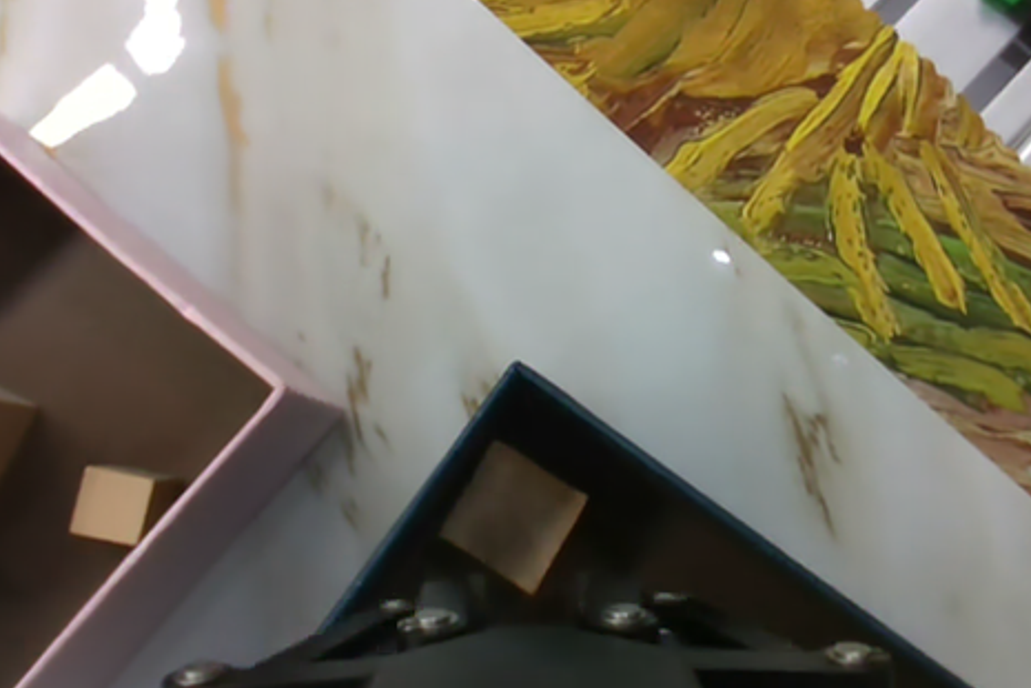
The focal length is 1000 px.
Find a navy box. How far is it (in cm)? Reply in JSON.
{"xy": [633, 516], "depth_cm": 29.9}
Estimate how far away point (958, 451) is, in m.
0.305
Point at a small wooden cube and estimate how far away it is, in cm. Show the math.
Position in the image: (513, 520)
Endpoints: (467, 488), (562, 545)
Span in pixels = sqrt((562 - 467)**2 + (545 - 488)**2) = 111 px
Physical span ~ 3.2 cm
Depth = focal length * physical span / span in pixels = 1000 * 3.2 / 111 = 28.8 cm
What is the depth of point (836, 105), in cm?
32.2
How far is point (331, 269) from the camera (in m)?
0.314
